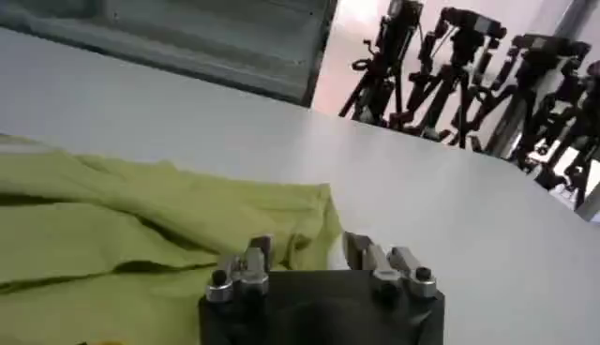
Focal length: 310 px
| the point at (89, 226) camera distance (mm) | 211 |
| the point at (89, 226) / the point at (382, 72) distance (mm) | 1075 |
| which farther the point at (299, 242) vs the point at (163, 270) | point at (299, 242) |
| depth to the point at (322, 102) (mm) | 1449 |
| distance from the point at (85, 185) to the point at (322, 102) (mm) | 1283 |
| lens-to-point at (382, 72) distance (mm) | 1108 |
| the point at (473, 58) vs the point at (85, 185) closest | point at (85, 185) |
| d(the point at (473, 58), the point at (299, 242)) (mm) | 1148 |
